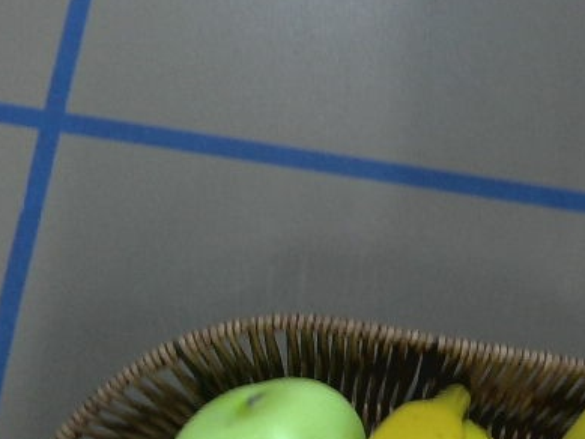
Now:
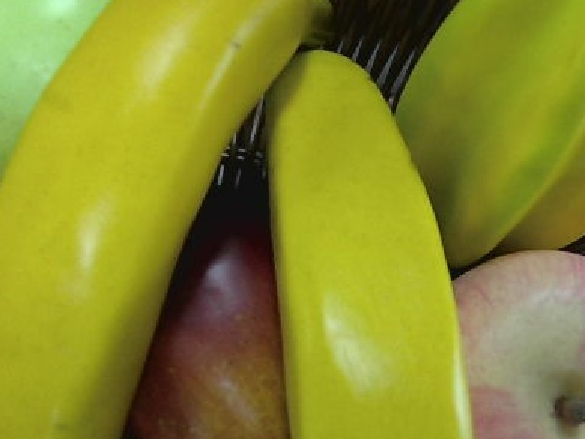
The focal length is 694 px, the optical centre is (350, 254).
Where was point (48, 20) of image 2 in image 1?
out of view
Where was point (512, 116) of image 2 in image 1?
out of view
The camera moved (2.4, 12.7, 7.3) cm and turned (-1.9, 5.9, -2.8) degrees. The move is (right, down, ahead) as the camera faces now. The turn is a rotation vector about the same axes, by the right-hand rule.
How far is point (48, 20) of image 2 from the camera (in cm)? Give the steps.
Same point in image 1: out of view, so can't triangulate
Depth: about 16.8 cm
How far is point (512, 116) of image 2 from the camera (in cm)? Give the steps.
Same point in image 1: out of view, so can't triangulate
Depth: about 16.9 cm
